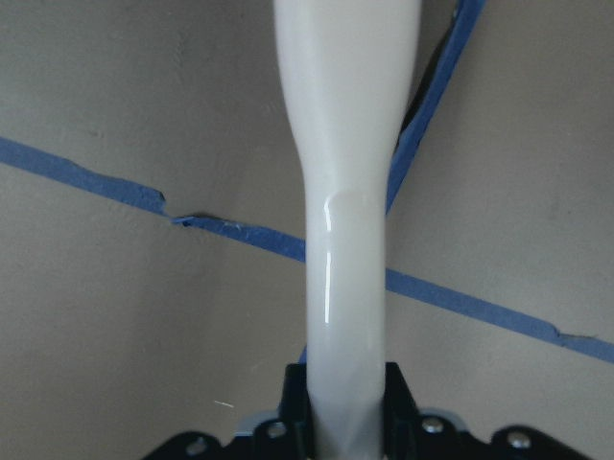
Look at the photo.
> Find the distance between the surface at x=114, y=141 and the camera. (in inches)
6.8 in
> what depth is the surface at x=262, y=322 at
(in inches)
8.0 in
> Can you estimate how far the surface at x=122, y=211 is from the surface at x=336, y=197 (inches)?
4.1 in
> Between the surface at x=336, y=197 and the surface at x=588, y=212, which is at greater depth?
the surface at x=588, y=212
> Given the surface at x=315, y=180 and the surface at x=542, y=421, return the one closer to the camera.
the surface at x=315, y=180
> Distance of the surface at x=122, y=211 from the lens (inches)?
7.2 in
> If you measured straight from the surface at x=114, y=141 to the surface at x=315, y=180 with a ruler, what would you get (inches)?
3.6 in
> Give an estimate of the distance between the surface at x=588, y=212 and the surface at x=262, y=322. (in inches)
6.0 in
